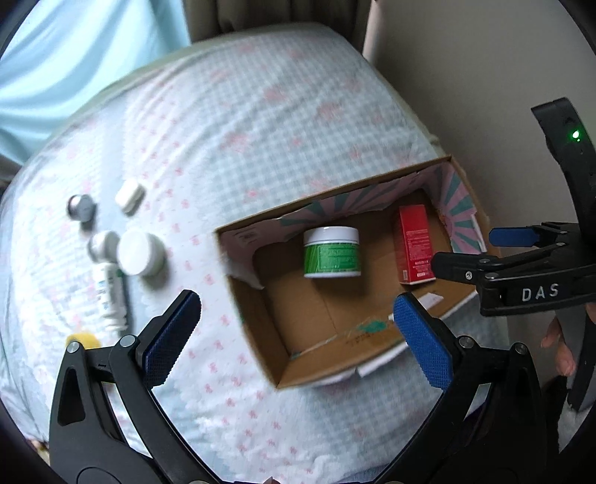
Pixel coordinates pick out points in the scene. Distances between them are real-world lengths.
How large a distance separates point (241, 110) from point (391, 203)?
301mm

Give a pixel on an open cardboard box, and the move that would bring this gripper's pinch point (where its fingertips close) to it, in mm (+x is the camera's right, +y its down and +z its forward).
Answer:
(316, 357), offset (21, 106, 92)

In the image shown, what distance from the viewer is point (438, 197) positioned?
0.302 metres

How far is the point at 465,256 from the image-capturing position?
113mm

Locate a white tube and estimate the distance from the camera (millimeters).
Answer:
[110,298], 247 millimeters

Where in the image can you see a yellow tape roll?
(82,340)

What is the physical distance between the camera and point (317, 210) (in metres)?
0.255

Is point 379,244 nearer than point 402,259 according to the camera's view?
No

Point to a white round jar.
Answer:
(141,253)

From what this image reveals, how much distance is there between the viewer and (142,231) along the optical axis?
273 millimetres

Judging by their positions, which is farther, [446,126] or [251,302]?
[446,126]

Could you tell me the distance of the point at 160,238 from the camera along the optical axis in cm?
31.0

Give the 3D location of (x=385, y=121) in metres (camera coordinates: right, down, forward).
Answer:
(0.161, -0.198, 0.366)

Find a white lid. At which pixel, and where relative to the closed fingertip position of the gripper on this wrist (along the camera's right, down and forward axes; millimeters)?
[331, 234], offset (38, -29, 120)

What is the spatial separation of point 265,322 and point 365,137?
0.323m

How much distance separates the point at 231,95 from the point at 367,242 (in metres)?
0.364

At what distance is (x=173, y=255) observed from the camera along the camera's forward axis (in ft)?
0.999

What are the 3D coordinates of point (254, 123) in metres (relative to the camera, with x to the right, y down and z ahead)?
(-0.074, -0.180, 0.357)

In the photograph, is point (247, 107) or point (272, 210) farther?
point (247, 107)

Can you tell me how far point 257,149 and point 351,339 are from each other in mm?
303

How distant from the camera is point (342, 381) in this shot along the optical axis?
0.261 metres

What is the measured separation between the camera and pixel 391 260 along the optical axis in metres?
0.307

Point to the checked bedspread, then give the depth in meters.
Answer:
[260,123], 0.358 meters
